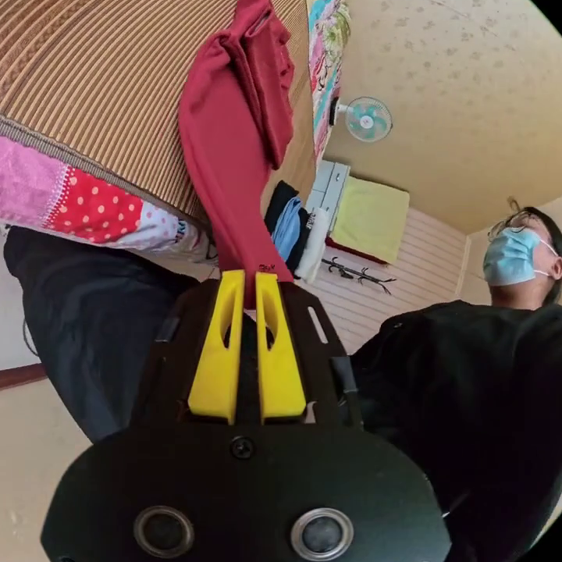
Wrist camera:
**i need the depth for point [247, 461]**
~4 cm.

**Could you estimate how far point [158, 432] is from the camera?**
~5 cm.

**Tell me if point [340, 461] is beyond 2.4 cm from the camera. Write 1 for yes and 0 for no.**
1

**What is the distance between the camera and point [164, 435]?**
~5 cm.

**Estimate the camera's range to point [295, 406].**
~6 cm.

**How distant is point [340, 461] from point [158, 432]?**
~5 cm.

